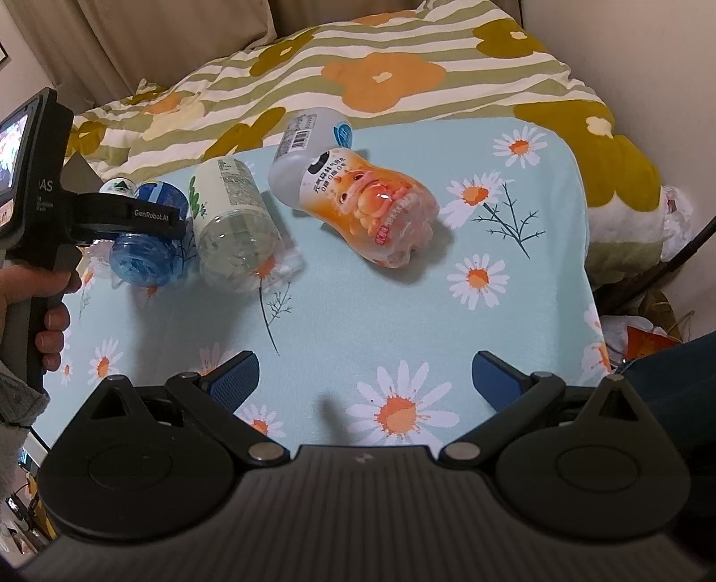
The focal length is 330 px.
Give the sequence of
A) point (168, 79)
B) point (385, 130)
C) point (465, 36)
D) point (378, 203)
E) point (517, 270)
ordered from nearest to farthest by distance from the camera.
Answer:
point (378, 203) < point (517, 270) < point (385, 130) < point (465, 36) < point (168, 79)

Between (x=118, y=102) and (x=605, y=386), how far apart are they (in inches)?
72.41

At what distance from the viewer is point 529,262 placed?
204 mm

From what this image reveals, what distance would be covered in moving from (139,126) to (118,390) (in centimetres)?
117.2

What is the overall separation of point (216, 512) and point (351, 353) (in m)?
0.17

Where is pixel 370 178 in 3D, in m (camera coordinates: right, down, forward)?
(0.005, -0.059, 0.194)

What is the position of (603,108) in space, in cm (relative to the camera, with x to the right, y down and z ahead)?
(37.0, -26.0, 36.1)

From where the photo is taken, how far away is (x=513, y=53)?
0.61 metres

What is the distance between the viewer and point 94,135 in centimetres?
82.2

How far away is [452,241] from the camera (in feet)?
0.74

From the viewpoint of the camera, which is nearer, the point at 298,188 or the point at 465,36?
the point at 298,188

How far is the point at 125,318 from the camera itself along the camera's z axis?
27.0 centimetres

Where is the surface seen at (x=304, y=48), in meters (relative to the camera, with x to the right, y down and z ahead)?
(-0.170, -0.676, 0.803)

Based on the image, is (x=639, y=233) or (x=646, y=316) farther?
(x=646, y=316)

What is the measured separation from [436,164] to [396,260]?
0.373ft

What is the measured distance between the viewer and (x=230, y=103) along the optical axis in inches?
32.74

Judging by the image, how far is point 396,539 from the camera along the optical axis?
1.43 inches

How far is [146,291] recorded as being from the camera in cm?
27.9

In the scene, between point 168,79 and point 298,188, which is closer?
point 298,188

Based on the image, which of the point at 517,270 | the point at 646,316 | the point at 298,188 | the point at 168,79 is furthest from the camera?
the point at 168,79

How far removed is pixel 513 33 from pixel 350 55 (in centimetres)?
45.0

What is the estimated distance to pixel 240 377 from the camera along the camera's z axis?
0.11 meters

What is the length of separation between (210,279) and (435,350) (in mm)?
190
